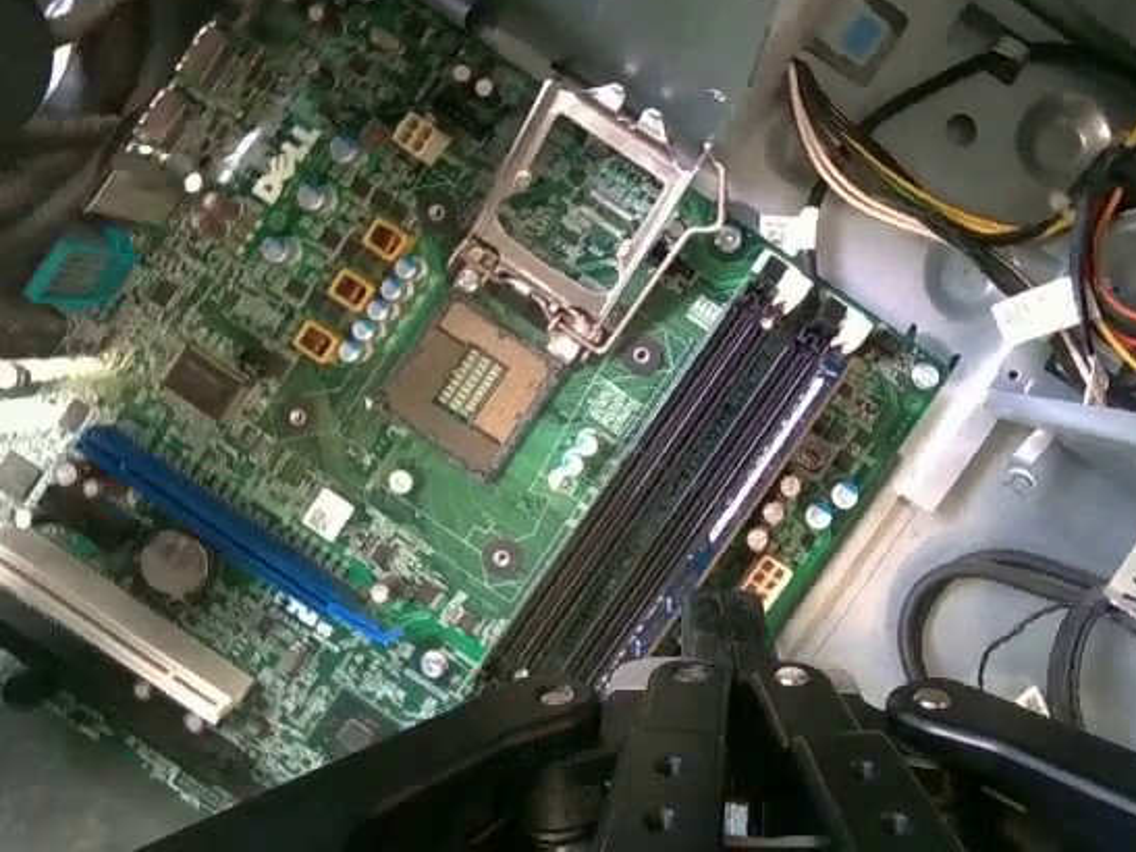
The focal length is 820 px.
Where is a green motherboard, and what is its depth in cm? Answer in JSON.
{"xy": [293, 352], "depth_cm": 24.6}
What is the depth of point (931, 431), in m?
0.257
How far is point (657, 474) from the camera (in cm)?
24.2
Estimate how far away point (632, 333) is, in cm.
24.6
